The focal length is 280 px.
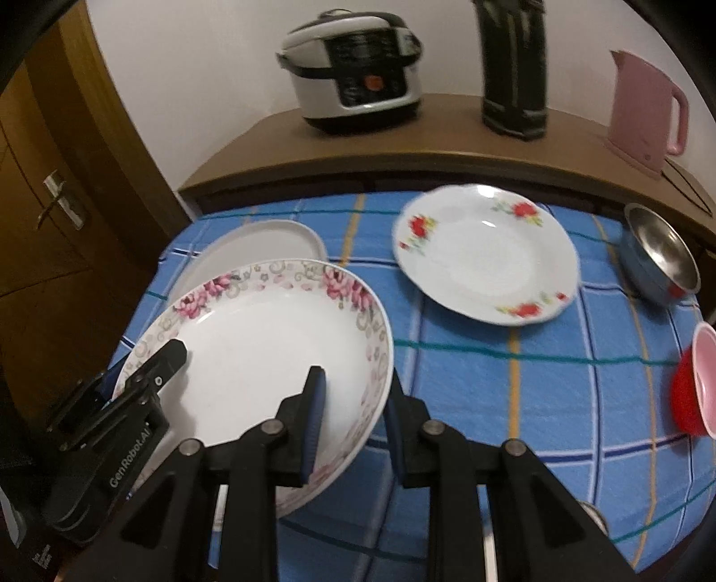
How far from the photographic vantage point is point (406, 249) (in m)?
0.23

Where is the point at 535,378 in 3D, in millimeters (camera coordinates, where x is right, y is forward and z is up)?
(139, 166, -54)

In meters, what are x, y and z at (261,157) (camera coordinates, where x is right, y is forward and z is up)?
(-0.145, 0.391, 0.246)

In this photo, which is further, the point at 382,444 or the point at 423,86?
the point at 423,86

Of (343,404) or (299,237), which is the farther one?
(299,237)

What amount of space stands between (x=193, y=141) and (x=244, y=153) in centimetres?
13.4

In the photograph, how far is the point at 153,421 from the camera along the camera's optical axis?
3.47 inches

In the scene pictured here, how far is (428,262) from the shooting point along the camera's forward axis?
0.23 metres

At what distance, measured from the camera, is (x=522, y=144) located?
0.28 meters

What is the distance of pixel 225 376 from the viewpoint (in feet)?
0.50

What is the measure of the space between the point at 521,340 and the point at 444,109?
448 millimetres

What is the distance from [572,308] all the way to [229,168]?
0.52 meters

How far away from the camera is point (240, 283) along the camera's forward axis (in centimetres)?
18.9

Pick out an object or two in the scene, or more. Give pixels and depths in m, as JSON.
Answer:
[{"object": "sideboard", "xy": [287, 134], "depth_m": 0.443}]

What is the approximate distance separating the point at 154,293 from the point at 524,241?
0.46 metres

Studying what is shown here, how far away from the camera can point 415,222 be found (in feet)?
0.82

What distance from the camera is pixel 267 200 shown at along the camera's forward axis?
41.0 centimetres

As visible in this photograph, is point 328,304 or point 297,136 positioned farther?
point 297,136
